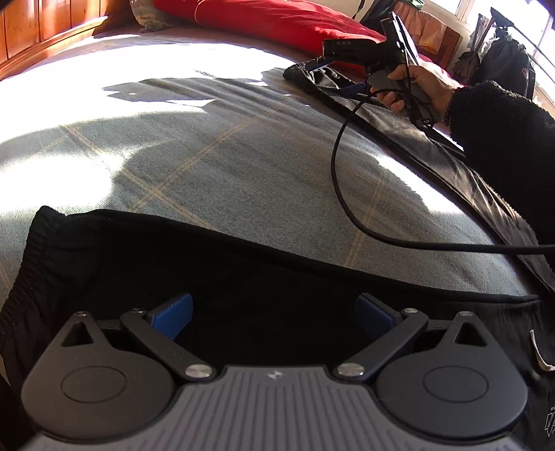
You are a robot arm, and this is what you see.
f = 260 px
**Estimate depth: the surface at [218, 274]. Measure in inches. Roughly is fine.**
Around 6 inches.

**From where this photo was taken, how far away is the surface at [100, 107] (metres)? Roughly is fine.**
0.25 metres or so.

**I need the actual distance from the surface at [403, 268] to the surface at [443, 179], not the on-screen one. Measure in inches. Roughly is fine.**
My estimate is 8 inches.

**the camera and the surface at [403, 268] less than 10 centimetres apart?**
Nope.

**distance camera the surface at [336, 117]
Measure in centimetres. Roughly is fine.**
Estimated at 34 centimetres.

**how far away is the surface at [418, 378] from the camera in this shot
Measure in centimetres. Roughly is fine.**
5 centimetres, roughly.

